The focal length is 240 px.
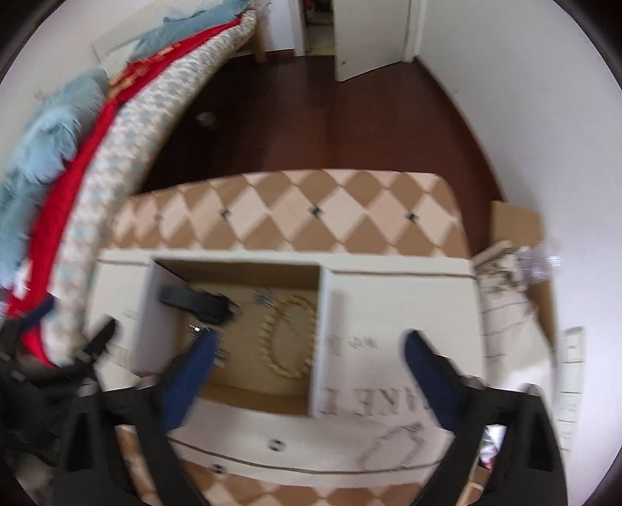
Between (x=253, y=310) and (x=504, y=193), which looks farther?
(x=504, y=193)

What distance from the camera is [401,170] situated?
86.8cm

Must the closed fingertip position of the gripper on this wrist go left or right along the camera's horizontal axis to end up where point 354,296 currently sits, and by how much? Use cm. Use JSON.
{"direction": "right", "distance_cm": 4.7}

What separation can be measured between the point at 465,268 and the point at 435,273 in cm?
4.6

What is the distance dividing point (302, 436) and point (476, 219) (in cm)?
95.4

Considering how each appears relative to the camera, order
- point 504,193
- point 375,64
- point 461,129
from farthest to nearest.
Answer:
1. point 375,64
2. point 461,129
3. point 504,193

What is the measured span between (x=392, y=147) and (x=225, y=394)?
106.0cm

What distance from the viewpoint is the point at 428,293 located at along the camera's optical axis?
0.25m

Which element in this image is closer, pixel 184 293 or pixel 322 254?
pixel 184 293

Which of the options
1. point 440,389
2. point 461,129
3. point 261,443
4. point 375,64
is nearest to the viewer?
point 440,389

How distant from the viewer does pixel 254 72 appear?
1.30 meters

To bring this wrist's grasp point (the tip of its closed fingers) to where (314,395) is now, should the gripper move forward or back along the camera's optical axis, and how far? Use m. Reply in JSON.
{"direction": "forward", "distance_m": 0.027}

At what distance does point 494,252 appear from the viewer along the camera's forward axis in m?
0.50

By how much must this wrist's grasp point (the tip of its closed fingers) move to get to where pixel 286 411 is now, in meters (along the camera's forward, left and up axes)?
(0.032, 0.019, -0.077)

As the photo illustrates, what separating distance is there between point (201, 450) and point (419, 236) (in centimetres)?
37.1

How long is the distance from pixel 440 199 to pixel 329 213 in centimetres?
15.9

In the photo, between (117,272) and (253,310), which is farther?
(117,272)

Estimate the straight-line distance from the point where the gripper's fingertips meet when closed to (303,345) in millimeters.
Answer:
117

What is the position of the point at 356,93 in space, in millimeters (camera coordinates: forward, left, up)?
(1090, -265, 969)

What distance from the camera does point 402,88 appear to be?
43.73 inches

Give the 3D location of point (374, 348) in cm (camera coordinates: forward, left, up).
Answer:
(23.1, -6.7, -8.7)

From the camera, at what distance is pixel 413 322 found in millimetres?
237

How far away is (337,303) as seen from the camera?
0.25 metres

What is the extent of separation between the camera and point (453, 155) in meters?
0.90

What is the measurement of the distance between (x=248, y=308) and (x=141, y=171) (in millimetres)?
481

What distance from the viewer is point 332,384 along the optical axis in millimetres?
222

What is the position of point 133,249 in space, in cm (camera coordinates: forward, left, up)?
(29.9, 27.4, 2.4)
